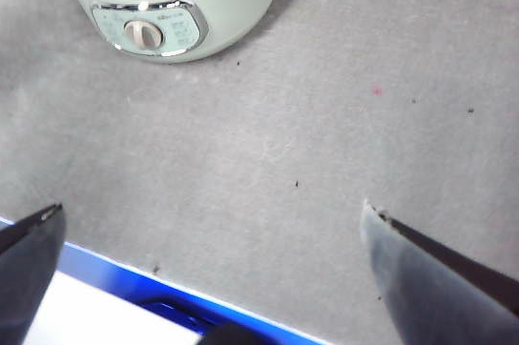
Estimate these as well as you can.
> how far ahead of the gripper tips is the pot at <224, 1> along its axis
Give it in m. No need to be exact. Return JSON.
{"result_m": 0.34}
